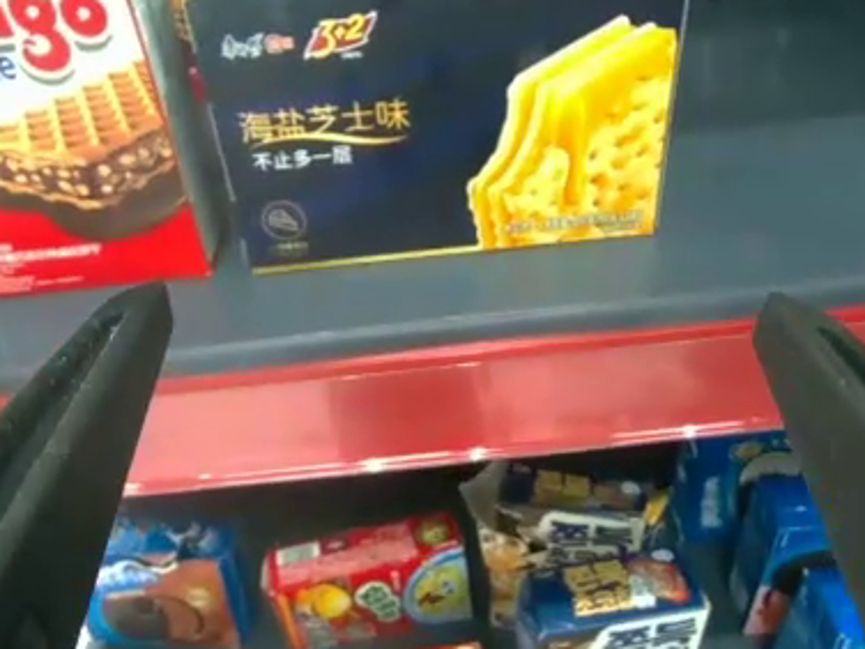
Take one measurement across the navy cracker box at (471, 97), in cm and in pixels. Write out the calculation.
Physical size ≈ 15.6 cm
Endpoints: (215, 121), (673, 79)
Size in pixels = √((673 − 215)² + (121 − 79)²) = 460 px
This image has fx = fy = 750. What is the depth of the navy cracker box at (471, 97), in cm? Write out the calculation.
Depth = focal length × physical size / size in pixels = 750 × 15.6 / 460 = 25.4 cm
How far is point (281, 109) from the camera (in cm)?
26.0
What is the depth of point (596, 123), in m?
0.25
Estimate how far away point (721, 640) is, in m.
0.57
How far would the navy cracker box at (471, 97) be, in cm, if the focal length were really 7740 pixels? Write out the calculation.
Depth = focal length × physical size / size in pixels = 7740 × 15.6 / 460 = 262.5 cm
